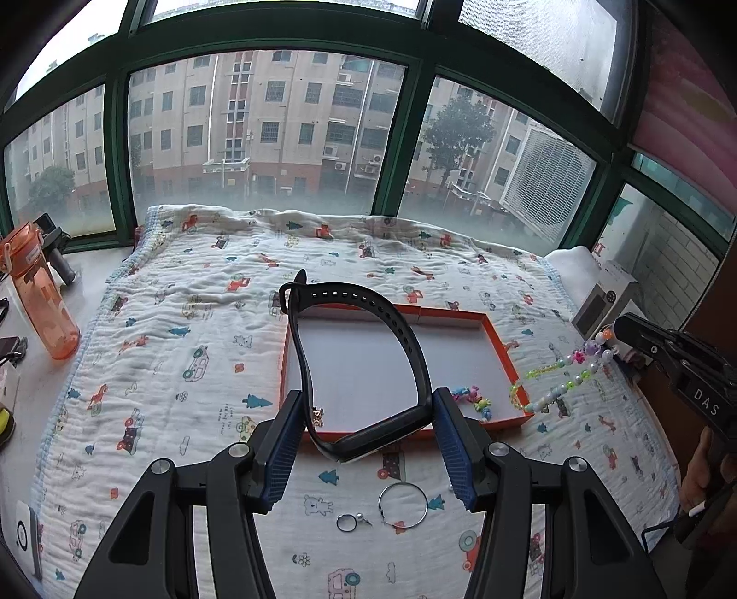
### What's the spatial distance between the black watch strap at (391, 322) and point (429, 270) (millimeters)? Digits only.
415

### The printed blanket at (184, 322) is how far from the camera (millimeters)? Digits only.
334

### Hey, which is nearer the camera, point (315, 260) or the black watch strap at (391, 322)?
black watch strap at (391, 322)

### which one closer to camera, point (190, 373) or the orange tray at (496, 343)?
point (190, 373)

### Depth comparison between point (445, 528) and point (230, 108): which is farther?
point (230, 108)

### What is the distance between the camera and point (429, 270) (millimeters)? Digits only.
539

